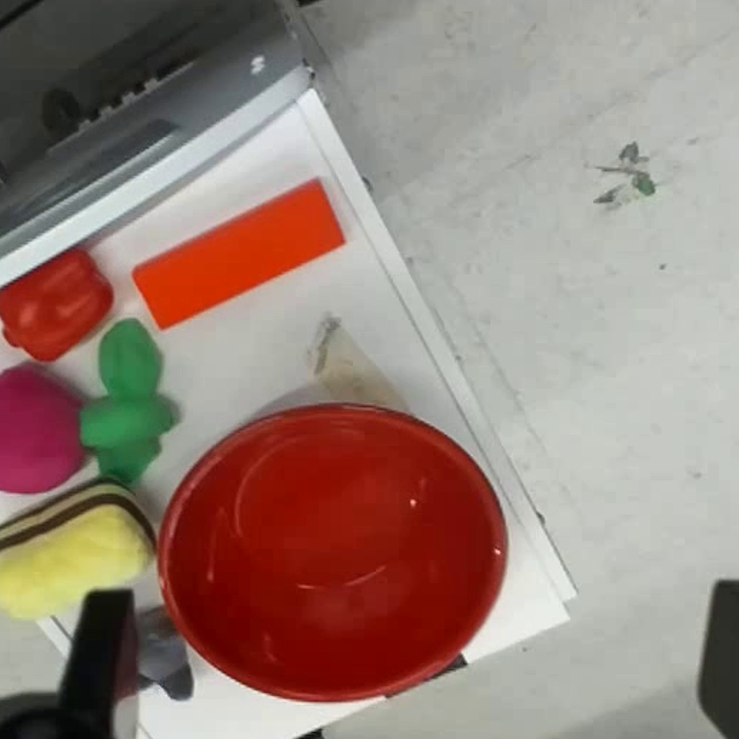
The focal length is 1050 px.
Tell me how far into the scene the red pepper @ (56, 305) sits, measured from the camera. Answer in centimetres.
43.6
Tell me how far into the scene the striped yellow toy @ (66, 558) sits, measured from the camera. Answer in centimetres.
48.6
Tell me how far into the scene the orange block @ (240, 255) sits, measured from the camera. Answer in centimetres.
45.0
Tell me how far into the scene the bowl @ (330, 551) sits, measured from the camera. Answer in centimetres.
53.5
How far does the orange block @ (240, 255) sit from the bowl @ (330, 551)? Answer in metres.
0.162
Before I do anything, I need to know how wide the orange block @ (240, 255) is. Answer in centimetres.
3.1
